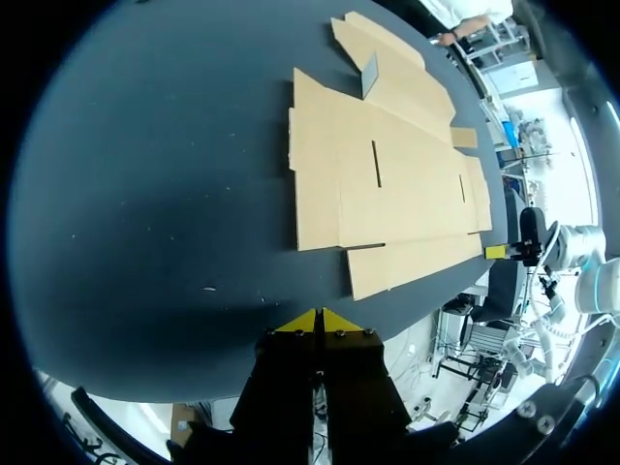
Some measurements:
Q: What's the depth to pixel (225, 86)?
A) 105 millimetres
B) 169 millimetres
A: A) 105 millimetres
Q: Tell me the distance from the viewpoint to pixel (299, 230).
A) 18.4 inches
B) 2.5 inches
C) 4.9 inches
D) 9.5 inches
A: C) 4.9 inches
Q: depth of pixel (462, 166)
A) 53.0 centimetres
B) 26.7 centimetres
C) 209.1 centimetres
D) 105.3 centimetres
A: B) 26.7 centimetres
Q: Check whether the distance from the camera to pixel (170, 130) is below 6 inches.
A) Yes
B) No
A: A) Yes
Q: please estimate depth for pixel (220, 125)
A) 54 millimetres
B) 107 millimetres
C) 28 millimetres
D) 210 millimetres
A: B) 107 millimetres
